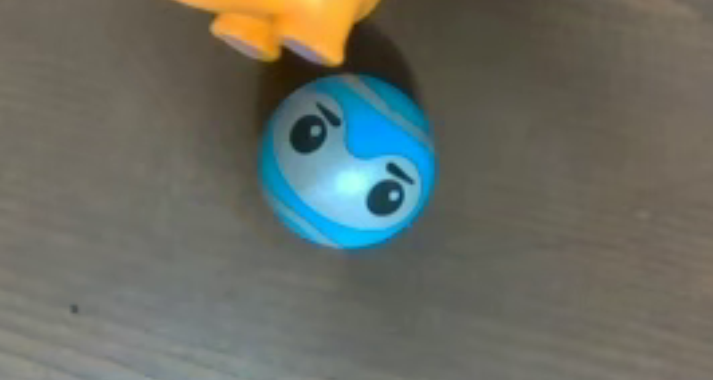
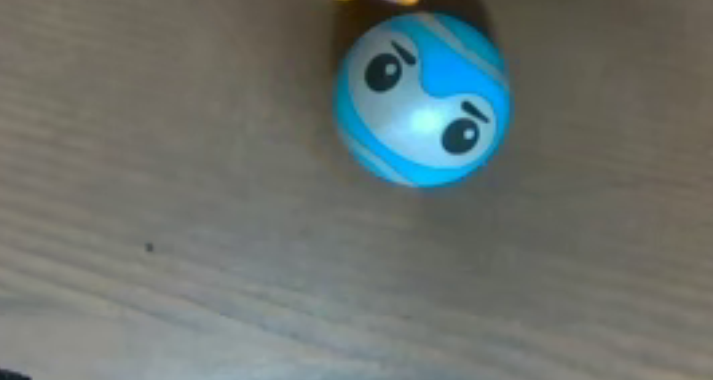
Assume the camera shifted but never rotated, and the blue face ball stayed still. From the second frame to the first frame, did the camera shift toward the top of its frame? yes
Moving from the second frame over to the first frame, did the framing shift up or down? up
